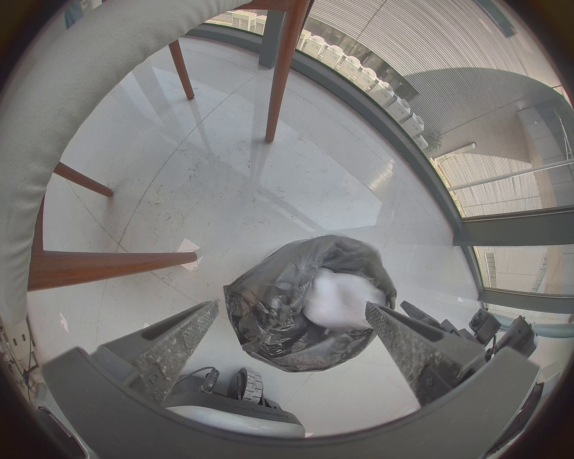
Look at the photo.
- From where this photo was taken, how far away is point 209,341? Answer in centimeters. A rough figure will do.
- Around 39 cm.
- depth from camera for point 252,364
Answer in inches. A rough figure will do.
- Around 16 in.
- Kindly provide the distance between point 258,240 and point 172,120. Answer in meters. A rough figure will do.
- Around 0.50 m.
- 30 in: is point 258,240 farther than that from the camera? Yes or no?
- No.
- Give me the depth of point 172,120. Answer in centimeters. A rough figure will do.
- Around 38 cm.
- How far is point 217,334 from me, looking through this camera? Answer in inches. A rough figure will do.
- Around 16 in.
